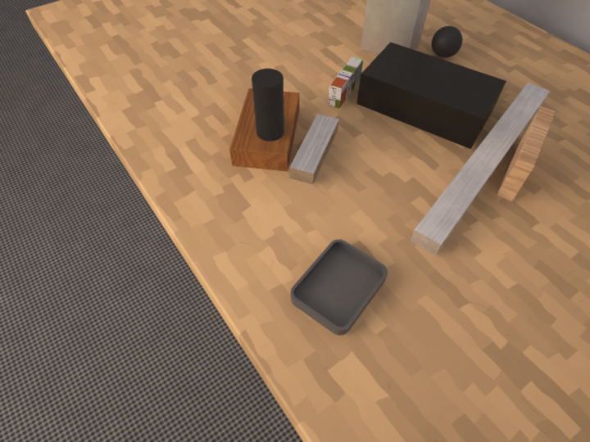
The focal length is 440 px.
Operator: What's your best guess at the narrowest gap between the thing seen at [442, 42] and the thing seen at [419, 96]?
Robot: 0.061 meters.
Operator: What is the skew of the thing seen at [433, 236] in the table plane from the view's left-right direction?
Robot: 52 deg.
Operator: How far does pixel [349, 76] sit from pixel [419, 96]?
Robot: 0.092 meters.
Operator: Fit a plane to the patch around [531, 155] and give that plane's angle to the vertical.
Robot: 90 deg.
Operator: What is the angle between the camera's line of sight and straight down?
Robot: 37 deg.
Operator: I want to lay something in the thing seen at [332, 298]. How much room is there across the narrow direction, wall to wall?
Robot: 0.054 meters.
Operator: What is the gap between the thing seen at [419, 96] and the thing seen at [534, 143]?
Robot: 0.044 meters.
